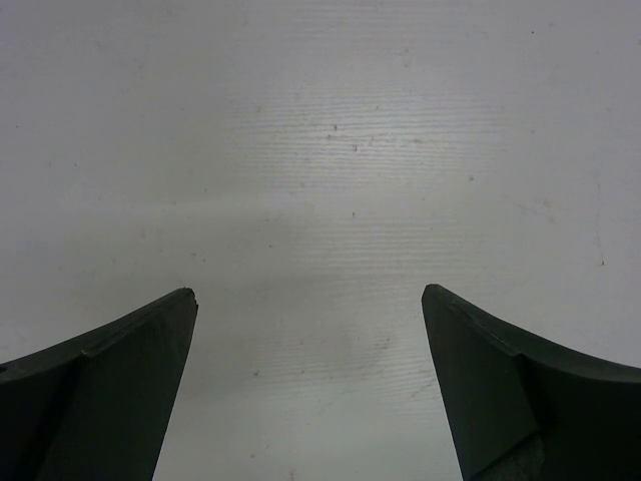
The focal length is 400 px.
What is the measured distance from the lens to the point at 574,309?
0.297 m

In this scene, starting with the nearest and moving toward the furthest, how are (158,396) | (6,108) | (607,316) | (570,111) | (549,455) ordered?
1. (549,455)
2. (158,396)
3. (6,108)
4. (570,111)
5. (607,316)

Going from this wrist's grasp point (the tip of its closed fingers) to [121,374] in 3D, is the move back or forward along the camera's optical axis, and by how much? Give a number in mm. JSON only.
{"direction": "back", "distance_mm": 55}

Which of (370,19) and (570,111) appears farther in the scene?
(570,111)

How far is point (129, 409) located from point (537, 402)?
0.302 feet

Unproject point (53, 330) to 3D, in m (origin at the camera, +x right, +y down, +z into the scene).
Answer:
(-0.177, 0.057, 0.258)

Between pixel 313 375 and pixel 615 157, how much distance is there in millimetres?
269

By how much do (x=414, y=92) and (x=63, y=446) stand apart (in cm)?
26.0

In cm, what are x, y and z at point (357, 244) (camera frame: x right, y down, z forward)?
(2.4, 0.0, 27.3)

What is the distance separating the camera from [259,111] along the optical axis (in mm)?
255

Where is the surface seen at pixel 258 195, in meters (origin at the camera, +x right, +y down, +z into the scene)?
(-0.042, -0.031, 0.261)

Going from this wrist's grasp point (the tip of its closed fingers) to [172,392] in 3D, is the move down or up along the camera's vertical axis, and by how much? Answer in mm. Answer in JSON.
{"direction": "down", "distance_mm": 29}

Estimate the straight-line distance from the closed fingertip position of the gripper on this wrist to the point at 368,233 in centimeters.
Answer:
13.1

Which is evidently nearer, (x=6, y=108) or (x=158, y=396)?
(x=158, y=396)

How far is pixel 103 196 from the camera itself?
0.822 ft

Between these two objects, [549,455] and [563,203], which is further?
[563,203]

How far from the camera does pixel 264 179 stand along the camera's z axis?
0.260m

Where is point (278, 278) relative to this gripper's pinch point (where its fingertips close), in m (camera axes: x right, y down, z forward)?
(-0.024, 0.004, 0.121)

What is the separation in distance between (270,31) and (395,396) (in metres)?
0.264

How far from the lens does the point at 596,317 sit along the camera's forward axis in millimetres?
300

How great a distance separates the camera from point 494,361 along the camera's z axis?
0.088 metres

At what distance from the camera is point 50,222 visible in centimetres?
24.9

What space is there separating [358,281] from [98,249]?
17.3 centimetres

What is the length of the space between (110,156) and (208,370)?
155 millimetres

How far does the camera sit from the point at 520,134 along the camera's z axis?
0.275m

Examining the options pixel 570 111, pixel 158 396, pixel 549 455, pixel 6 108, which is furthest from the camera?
pixel 570 111

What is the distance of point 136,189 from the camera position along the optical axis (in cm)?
25.2
